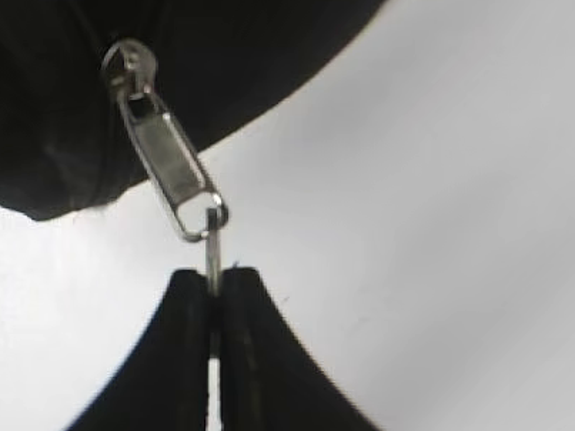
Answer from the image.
Pixel [394, 102] sits 30.1cm from the camera.
Of the two, pixel [177, 410] and pixel [39, 327], the one nearest the camera is pixel [177, 410].
The depth at pixel [541, 296] is 32.0cm.
Seen from the camera, pixel [508, 367] lies at a depth of 32.4cm.
Along the camera's viewing axis, pixel [341, 311] is 31.4cm out.
From pixel [39, 327] to pixel [394, 102] it is 18.3cm.
Going straight from pixel [161, 229] to pixel [541, 296] covers 16.8cm.
